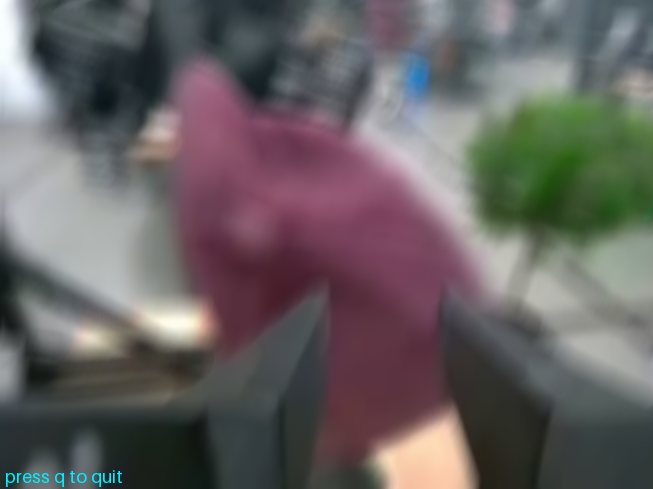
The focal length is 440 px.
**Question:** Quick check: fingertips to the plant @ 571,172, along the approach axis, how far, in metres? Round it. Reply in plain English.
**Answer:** In the pointing direction, the distance still to close between the jaws and the plant @ 571,172 is 0.31 m.

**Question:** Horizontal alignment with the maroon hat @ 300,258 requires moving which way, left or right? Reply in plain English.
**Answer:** To center on the maroon hat @ 300,258, the arm must translate left.

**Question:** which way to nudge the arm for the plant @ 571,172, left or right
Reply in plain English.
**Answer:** Relative to my fingers, the plant @ 571,172 is on my right.

